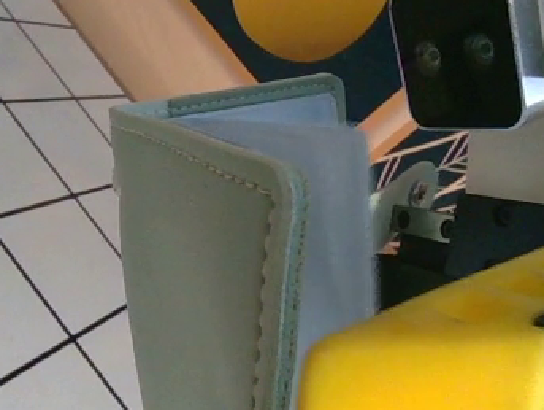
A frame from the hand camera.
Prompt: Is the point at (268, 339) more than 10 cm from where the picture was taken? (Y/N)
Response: N

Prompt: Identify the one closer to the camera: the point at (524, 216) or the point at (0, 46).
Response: point at (524, 216)

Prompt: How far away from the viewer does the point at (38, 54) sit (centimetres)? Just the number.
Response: 60.3

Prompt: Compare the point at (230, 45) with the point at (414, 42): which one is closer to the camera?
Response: point at (414, 42)

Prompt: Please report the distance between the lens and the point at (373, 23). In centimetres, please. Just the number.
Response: 65.6

